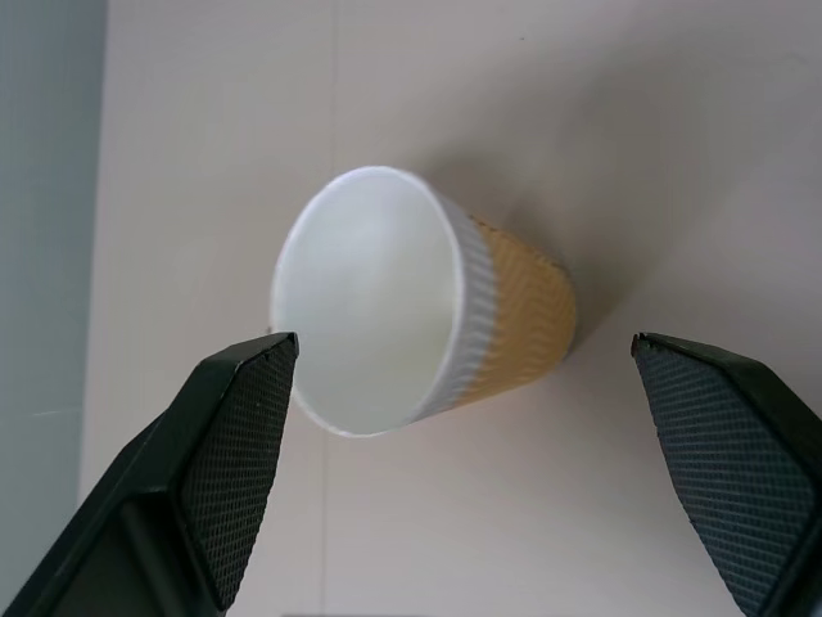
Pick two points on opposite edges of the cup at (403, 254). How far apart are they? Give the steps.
True size ~ 6.6 cm
Edge pixels: (373, 167), (455, 407)
Size in pixels = sqrt((455 - 373)**2 + (407 - 167)**2) = 254 px
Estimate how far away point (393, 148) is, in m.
0.26
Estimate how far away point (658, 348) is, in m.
0.09
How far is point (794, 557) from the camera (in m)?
0.06
